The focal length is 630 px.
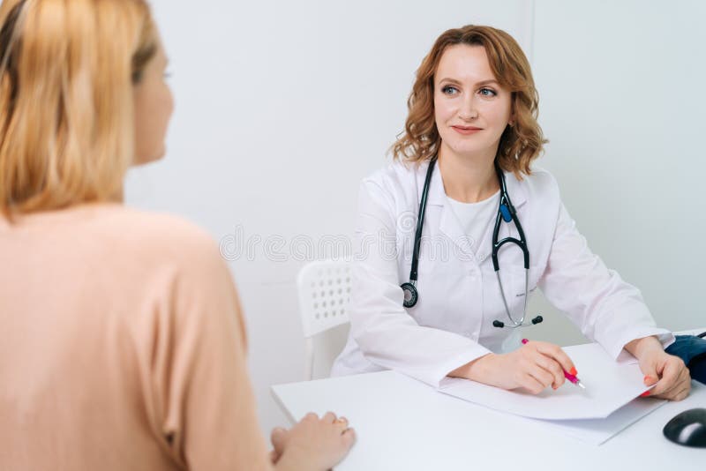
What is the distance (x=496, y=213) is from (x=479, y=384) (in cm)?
58

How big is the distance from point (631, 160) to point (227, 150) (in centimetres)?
150

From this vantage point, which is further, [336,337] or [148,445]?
[336,337]

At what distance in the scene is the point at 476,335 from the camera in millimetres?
1543

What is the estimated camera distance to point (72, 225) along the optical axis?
544 mm

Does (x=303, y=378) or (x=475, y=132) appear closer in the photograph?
(x=475, y=132)

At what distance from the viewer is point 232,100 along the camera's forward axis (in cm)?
181

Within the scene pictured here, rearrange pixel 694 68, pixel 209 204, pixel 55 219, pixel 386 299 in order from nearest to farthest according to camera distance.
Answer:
pixel 55 219
pixel 386 299
pixel 209 204
pixel 694 68

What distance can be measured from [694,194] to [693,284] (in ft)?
1.21

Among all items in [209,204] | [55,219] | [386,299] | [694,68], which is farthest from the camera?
[694,68]

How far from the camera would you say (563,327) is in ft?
7.96

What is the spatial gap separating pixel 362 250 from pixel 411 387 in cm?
43

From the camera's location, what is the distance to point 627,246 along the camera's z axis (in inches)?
95.3

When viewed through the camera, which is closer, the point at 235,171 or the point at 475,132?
the point at 475,132

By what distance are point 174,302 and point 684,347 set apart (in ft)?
3.45

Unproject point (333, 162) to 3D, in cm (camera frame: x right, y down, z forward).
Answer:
(-6, -23, 196)

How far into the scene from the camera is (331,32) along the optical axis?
6.18ft

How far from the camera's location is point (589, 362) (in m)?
1.24

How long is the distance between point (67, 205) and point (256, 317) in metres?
1.40

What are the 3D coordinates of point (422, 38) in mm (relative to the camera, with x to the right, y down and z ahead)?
(219, -624, 1995)

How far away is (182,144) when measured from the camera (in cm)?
179

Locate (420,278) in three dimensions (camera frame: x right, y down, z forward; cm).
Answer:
(16, 10, 152)

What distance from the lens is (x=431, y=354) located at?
45.1 inches
